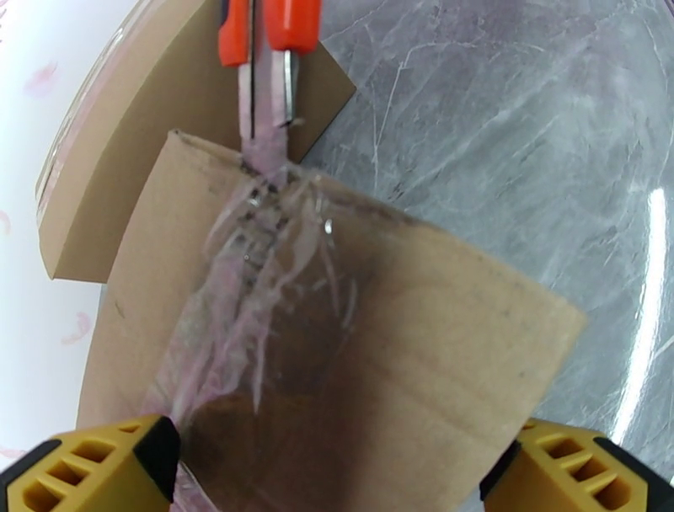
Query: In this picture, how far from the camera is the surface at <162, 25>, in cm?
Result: 15.0cm
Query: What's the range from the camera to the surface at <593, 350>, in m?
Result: 0.164m
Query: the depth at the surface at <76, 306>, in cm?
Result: 42.2cm
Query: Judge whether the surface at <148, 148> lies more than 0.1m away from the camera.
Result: Yes
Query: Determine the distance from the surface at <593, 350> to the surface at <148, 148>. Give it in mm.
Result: 297mm
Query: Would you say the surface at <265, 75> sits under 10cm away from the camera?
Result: Yes
